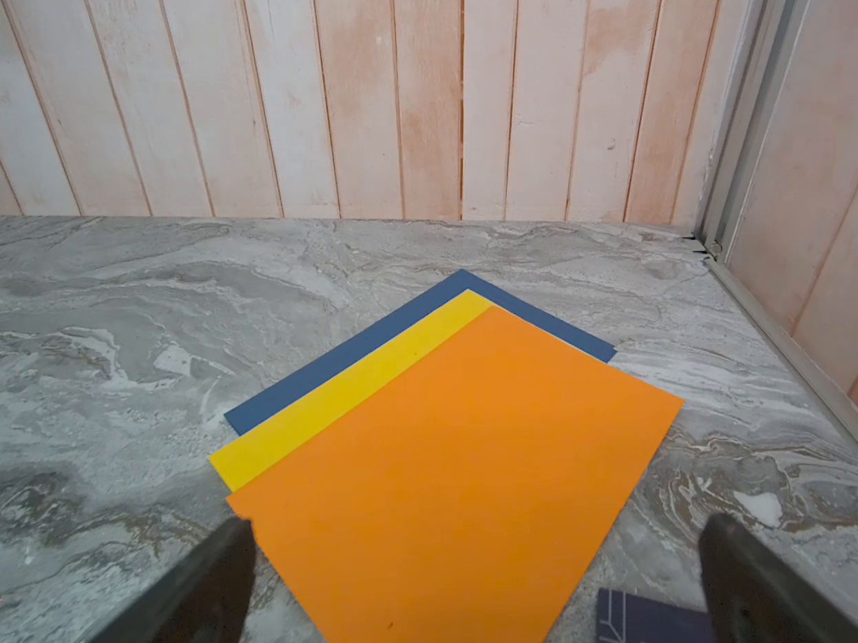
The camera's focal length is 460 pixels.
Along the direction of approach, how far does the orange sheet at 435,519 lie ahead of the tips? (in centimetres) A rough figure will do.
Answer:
9 centimetres.
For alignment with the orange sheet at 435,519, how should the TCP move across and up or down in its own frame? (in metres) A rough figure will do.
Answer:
0.02 metres to the left, 0.11 metres down.
